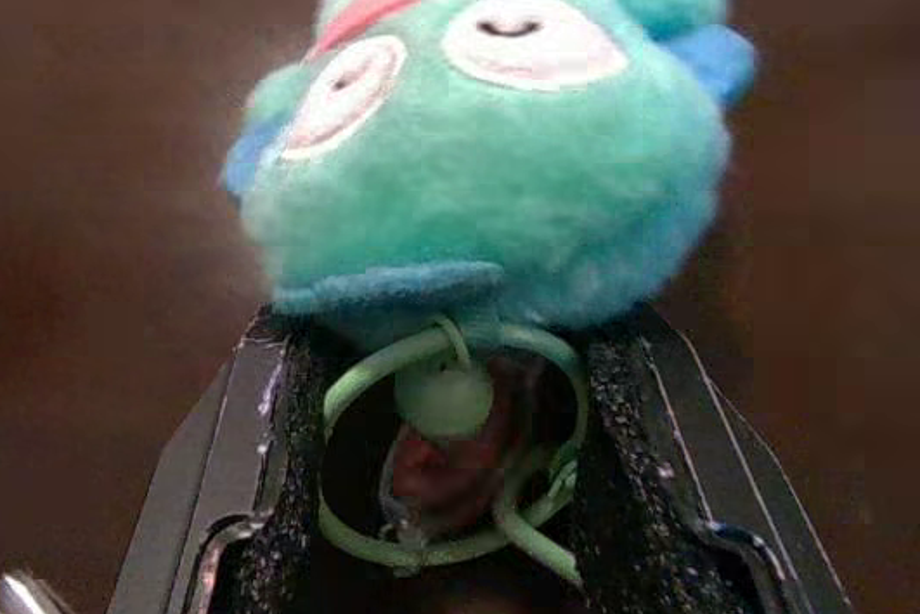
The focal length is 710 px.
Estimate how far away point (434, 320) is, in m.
0.083
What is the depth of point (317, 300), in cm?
8.2
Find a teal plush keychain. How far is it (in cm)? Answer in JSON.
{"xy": [482, 167], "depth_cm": 7.8}
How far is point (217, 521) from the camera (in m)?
0.067
